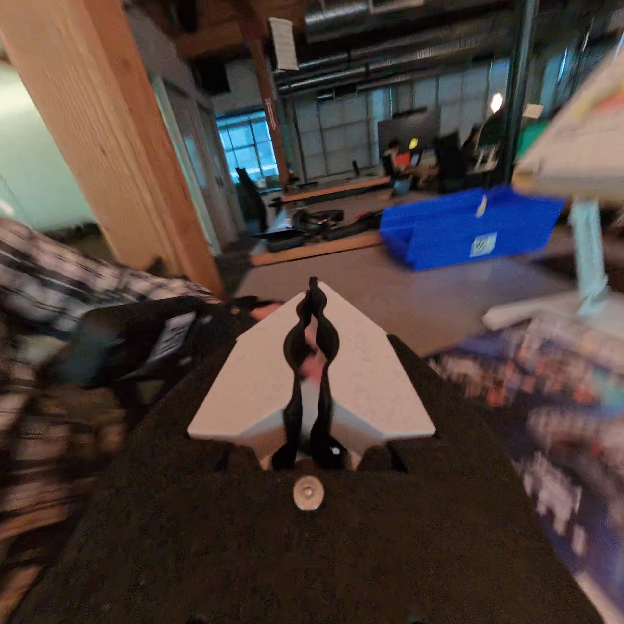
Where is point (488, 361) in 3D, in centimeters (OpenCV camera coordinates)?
(14.8, 4.2, 22.0)

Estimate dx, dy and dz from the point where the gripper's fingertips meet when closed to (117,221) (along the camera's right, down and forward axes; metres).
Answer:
(-0.456, -0.196, 0.459)

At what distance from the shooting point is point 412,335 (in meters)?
0.346

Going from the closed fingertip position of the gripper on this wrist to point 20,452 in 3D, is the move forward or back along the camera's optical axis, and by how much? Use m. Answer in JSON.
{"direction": "forward", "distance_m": 0.075}

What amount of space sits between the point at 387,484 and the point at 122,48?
0.849 metres

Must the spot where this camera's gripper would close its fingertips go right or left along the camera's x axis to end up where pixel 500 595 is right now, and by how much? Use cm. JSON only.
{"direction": "right", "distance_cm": 2.7}

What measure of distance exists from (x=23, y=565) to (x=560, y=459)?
1.091 ft

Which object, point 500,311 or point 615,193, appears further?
point 500,311

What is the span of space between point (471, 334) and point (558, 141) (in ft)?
0.772

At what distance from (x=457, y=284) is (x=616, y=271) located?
23.6cm

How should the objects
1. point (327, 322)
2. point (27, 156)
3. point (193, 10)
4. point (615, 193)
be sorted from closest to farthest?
point (327, 322)
point (615, 193)
point (27, 156)
point (193, 10)

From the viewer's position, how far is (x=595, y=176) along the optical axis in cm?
23.4

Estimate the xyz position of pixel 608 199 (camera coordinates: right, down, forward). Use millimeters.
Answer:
(262, -99, 231)

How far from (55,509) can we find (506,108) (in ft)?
4.310

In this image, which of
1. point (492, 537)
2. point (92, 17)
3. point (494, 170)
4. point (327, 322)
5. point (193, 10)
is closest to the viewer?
point (492, 537)

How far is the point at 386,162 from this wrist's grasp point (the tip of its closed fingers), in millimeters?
3184

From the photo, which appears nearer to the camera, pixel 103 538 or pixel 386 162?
pixel 103 538

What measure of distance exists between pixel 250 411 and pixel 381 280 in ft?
1.548

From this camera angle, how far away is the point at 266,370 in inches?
3.15

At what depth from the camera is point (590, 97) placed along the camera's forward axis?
291mm

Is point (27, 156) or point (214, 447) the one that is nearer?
point (214, 447)

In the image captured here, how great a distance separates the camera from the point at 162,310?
0.171 meters

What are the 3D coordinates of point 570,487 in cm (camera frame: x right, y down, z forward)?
(13.3, 9.0, 13.5)

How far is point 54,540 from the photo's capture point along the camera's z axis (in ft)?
0.588

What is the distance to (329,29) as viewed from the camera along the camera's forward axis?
12.053ft

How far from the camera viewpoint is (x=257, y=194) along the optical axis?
238.8cm

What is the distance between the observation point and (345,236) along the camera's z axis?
2.467 feet
